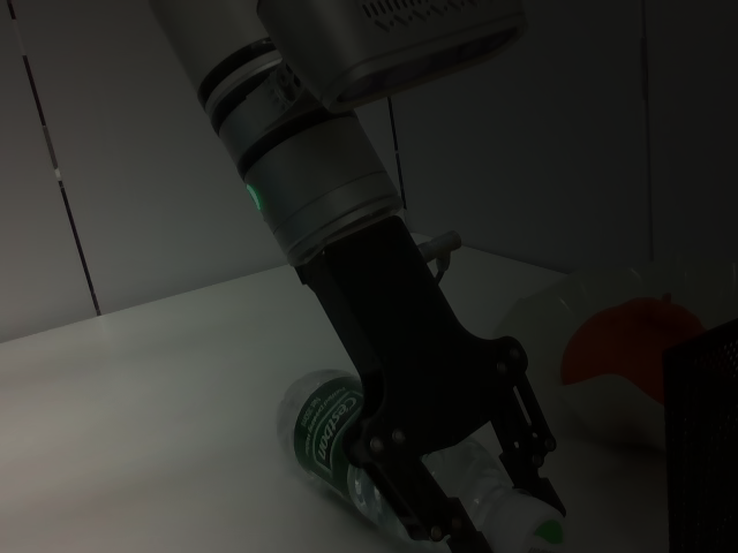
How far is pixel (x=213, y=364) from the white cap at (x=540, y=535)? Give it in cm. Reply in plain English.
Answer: Straight line: 39.1 cm.
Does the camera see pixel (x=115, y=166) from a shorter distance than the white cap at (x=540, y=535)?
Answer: No
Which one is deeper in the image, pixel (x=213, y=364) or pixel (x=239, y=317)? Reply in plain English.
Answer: That's pixel (x=239, y=317).
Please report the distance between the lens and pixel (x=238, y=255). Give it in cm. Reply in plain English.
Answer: About 86.1 cm.
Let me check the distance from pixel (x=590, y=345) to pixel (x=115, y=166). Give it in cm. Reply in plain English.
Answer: roughly 59.0 cm
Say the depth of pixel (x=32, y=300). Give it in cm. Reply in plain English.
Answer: I'd say 78.3 cm.
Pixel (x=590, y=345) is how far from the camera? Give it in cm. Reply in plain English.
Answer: Depth: 39.0 cm.
